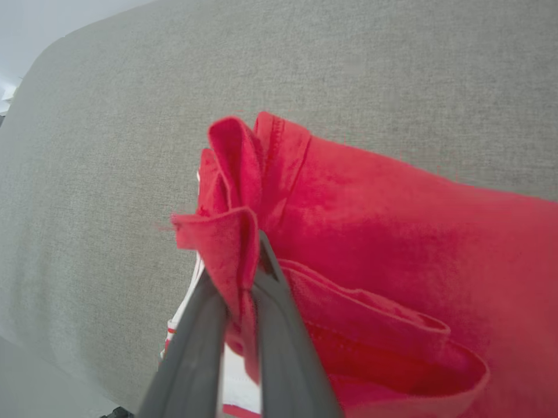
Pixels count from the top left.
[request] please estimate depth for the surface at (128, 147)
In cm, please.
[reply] 28.3cm.
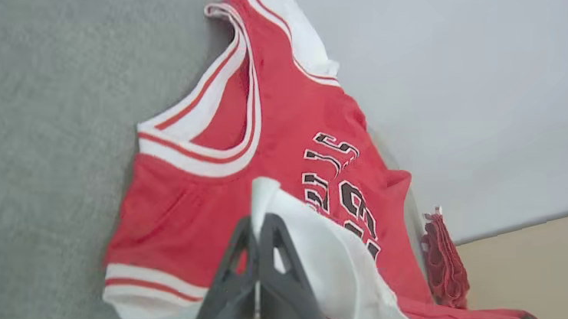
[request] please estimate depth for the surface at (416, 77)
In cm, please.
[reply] 82.4cm.
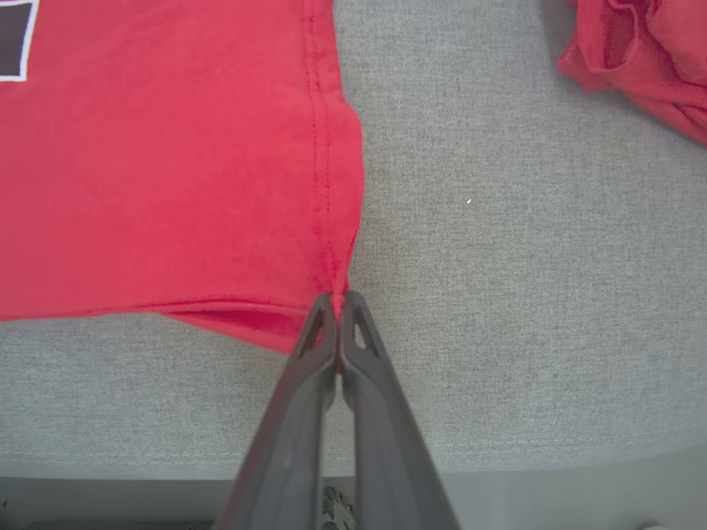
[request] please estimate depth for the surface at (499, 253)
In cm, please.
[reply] 18.2cm.
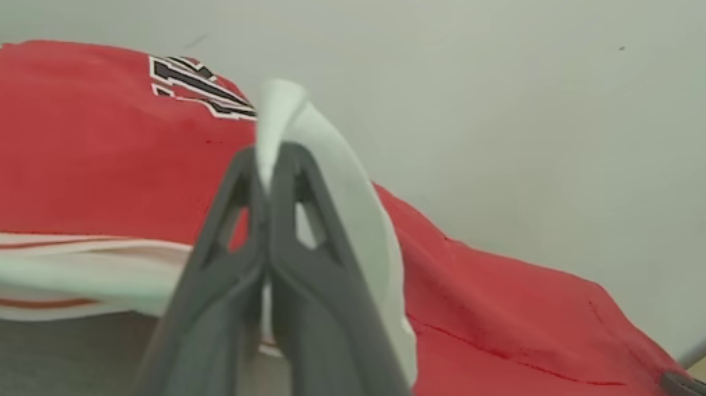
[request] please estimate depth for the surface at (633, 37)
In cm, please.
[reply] 67.4cm.
